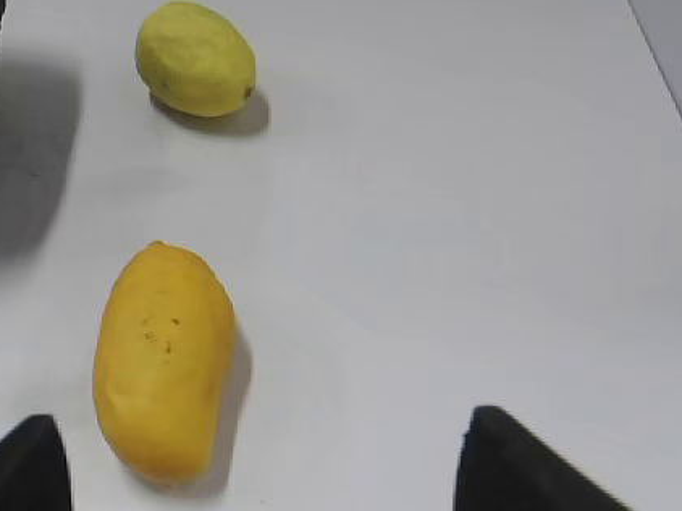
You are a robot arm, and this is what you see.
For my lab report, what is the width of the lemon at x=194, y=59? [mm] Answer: 75
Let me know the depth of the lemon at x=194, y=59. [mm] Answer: 465
